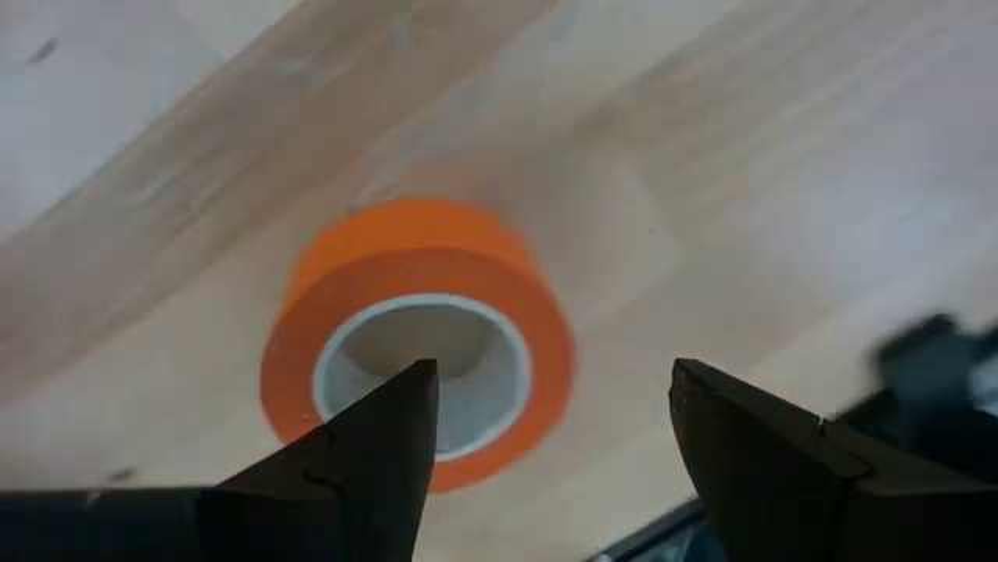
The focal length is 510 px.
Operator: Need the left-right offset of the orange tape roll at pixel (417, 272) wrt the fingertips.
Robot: It's 0.025 m left.
